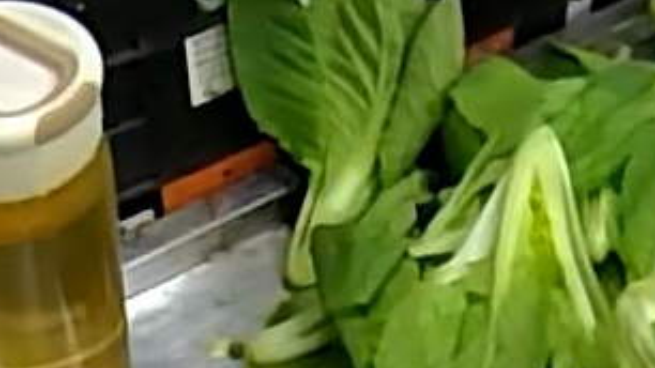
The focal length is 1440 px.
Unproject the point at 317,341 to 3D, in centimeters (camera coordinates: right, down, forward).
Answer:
(-0.4, 6.9, 63.2)

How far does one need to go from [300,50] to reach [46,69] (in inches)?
7.15

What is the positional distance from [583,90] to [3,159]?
0.807 ft

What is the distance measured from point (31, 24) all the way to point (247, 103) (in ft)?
0.56

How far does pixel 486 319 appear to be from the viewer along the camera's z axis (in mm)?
542

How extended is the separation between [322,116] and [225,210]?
0.07 metres

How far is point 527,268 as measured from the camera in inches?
21.47

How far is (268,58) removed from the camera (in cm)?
64.0

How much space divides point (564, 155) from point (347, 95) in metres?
0.12

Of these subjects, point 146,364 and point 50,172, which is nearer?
point 50,172

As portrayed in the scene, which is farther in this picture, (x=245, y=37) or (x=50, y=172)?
(x=245, y=37)

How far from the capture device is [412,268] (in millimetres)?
577

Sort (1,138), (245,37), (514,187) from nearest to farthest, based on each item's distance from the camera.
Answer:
(1,138) < (514,187) < (245,37)

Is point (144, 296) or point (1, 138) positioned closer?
point (1, 138)

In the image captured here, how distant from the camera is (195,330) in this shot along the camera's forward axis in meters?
0.66

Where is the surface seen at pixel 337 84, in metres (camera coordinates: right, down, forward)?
(0.004, -0.047, 0.675)

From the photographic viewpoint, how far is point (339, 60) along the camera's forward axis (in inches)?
26.49

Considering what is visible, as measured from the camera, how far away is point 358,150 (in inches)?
26.49

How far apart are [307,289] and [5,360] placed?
14.6 cm

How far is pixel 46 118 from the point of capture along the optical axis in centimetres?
46.4

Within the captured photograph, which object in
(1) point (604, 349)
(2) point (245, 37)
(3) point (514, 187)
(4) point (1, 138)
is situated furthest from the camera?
(2) point (245, 37)

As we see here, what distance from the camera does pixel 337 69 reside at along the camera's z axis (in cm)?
67.4

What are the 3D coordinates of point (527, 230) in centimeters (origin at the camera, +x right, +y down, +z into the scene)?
(7.7, 1.8, 55.9)
